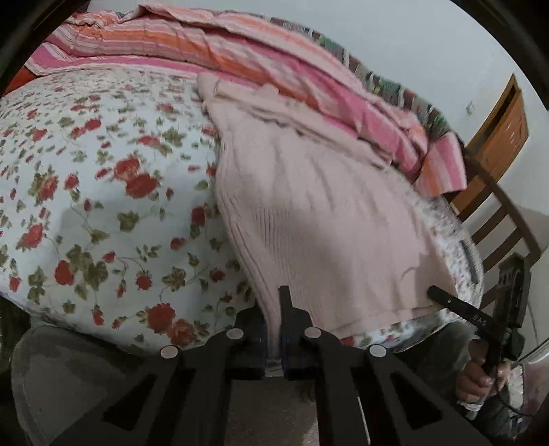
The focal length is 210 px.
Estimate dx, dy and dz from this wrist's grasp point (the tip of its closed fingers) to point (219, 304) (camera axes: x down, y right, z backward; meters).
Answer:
(0.007, -0.033, 0.004)

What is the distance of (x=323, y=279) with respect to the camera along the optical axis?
0.490 feet

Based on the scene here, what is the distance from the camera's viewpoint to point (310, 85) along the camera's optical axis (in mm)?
451

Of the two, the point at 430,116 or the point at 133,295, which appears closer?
the point at 133,295

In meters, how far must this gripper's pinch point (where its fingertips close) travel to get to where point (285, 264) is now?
0.02

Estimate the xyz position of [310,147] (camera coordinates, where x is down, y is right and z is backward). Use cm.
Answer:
(-12.2, 5.2, -26.1)

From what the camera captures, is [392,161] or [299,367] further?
[392,161]

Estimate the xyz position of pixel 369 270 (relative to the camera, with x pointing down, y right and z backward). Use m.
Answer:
(0.030, 0.091, -0.181)

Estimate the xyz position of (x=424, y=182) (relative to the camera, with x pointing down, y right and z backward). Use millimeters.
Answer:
(-202, 550, -592)

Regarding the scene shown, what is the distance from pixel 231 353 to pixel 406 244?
256 millimetres

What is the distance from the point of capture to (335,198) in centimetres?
20.2

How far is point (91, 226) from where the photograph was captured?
100 mm

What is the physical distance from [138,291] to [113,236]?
0.04 m

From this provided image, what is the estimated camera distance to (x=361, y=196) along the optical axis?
0.23 m

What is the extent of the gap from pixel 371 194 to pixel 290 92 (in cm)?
41.7

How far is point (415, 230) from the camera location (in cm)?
26.5

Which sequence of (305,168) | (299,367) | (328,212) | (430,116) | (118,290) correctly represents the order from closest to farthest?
(299,367), (118,290), (328,212), (305,168), (430,116)

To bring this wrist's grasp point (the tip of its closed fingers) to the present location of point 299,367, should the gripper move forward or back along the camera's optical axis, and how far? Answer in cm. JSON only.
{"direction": "back", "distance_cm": 6.7}

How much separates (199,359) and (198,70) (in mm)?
574

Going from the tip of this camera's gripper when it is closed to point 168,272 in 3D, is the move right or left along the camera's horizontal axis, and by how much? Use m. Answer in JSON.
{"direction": "left", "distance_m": 0.063}

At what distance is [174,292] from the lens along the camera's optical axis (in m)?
0.12

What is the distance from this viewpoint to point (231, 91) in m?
0.26

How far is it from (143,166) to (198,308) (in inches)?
4.40

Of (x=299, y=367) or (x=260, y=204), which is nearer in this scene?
(x=299, y=367)

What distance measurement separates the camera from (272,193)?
162 millimetres

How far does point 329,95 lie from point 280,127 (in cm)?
35.5

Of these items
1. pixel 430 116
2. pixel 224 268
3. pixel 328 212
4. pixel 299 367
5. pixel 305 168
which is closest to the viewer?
pixel 299 367
